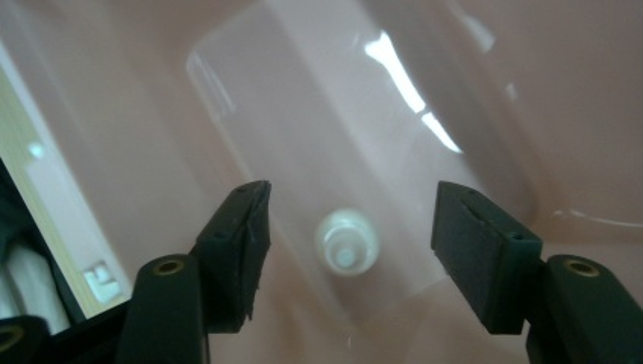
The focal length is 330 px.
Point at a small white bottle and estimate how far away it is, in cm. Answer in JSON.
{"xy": [346, 241], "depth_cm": 20.1}
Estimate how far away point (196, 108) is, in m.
0.20
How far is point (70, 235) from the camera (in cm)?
22.3
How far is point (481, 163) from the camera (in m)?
0.19
